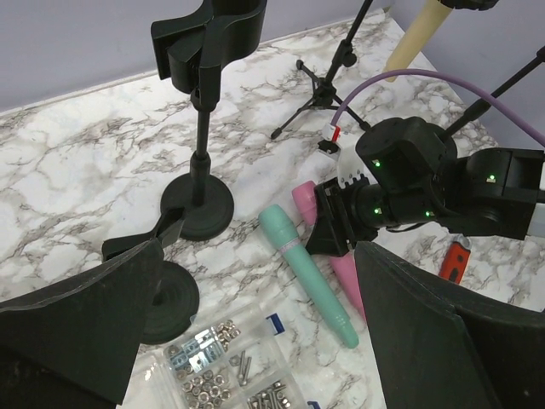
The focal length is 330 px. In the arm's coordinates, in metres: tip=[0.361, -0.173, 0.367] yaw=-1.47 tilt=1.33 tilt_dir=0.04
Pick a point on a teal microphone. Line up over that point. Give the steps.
Teal microphone: pixel (278, 227)
Where the gripper would land: (214, 328)
Error right in the image ≈ 0.080 m
Error up in the image ≈ 0.137 m
Image right, in the arm's axes = (cos(yaw), sin(yaw)) = (cos(-1.47), sin(-1.47)) = (0.101, -0.995)
Image up, in the arm's axes = (-sin(yaw), cos(yaw)) = (0.995, 0.101)
Move = error right × image right + error up × image up = 0.080 × (0.101, -0.995) + 0.137 × (0.995, 0.101) = (0.144, -0.066) m
Goal = tip + move = (0.361, -0.173) + (0.144, -0.066) = (0.505, -0.239) m
Distance to move = √(0.144² + (-0.066)²) = 0.158 m
Already lined up (within 0.02 m)? 0.158 ≥ 0.02, so no
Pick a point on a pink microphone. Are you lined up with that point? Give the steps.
Pink microphone: pixel (343, 264)
Where the gripper would land: (214, 328)
Error right in the image ≈ 0.181 m
Error up in the image ≈ 0.090 m
Image right, in the arm's axes = (cos(yaw), sin(yaw)) = (cos(-1.47), sin(-1.47)) = (0.101, -0.995)
Image up, in the arm's axes = (-sin(yaw), cos(yaw)) = (0.995, 0.101)
Move = error right × image right + error up × image up = 0.181 × (0.101, -0.995) + 0.090 × (0.995, 0.101) = (0.108, -0.171) m
Goal = tip + move = (0.361, -0.173) + (0.108, -0.171) = (0.469, -0.344) m
Distance to move = √(0.108² + (-0.171)²) = 0.202 m
Lined up (within 0.02 m)? 0.202 ≥ 0.02, so no
